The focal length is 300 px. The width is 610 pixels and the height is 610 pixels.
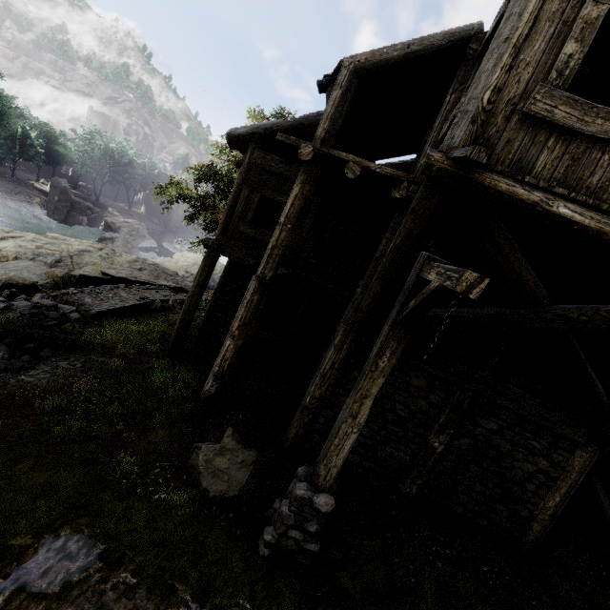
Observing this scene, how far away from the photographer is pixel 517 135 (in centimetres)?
356

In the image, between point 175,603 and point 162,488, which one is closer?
point 175,603

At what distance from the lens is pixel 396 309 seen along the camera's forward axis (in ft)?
12.6

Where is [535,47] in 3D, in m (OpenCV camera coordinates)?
(2.59, -2.90, 3.43)

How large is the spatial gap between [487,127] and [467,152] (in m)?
0.67

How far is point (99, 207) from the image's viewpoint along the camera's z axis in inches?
2074

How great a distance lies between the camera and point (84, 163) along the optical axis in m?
49.8

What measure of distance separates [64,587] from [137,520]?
102cm

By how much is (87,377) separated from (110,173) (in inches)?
2247

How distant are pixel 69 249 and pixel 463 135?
2281cm

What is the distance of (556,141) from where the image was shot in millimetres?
3500

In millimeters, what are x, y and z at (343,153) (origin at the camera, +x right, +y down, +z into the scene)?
(745, -2916, 5887)

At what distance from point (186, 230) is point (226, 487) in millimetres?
80782

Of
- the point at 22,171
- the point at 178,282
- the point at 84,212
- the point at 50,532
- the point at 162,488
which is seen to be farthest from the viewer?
the point at 22,171

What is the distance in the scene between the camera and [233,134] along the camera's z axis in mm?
8734

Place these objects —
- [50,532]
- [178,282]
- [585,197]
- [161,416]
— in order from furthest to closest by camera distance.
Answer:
[178,282]
[161,416]
[50,532]
[585,197]

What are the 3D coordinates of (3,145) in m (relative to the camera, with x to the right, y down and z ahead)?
(-37.34, -19.76, 37.75)

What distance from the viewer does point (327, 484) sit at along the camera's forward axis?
4344 millimetres

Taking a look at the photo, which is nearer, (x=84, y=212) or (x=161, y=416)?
(x=161, y=416)

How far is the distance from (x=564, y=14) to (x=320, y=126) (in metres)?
3.71

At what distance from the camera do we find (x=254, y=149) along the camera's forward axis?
877 centimetres

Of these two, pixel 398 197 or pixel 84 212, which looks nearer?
pixel 398 197

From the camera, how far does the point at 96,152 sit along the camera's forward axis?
4984 cm
